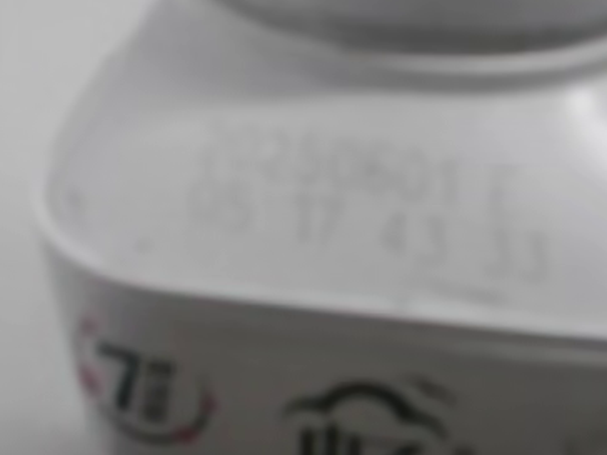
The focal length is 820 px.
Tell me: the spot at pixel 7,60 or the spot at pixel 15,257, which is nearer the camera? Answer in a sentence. Of the spot at pixel 7,60 and the spot at pixel 15,257, nearest the camera position is the spot at pixel 15,257.
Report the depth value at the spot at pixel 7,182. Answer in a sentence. The scene depth at the spot at pixel 7,182 is 19.6 cm.
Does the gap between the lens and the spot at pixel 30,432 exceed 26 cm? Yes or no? No.
